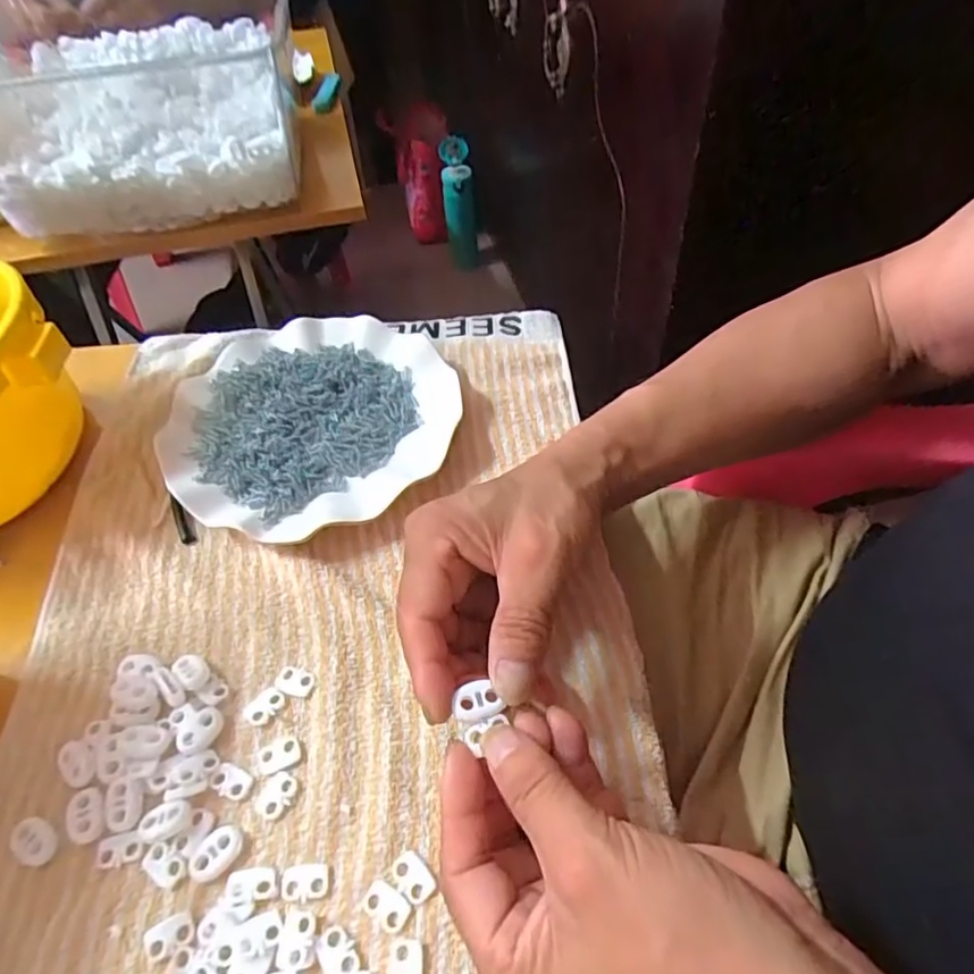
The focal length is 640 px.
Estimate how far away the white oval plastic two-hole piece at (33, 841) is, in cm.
27.2
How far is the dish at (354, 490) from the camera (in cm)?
41.4
